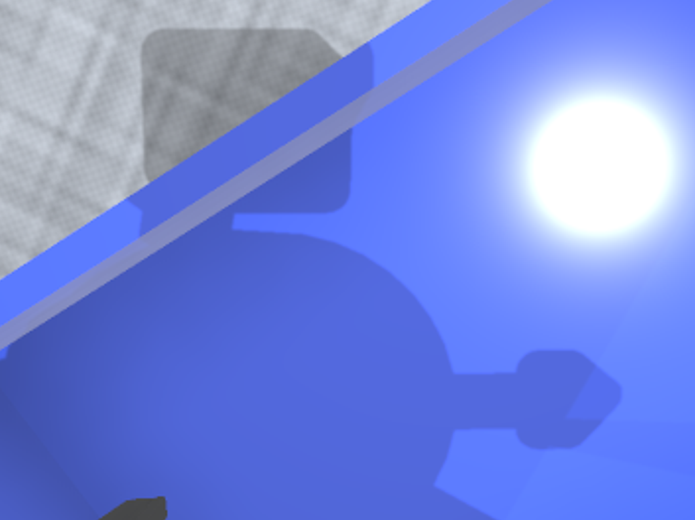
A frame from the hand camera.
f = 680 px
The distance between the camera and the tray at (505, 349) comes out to 17 cm.
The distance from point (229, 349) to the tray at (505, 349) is 7 cm.
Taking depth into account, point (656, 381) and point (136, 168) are 14 cm apart.
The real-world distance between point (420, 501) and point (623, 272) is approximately 8 cm.
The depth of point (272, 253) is 18 cm.
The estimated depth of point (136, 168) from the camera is 18 cm.
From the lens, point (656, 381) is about 17 cm away.
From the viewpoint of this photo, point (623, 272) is 16 cm away.
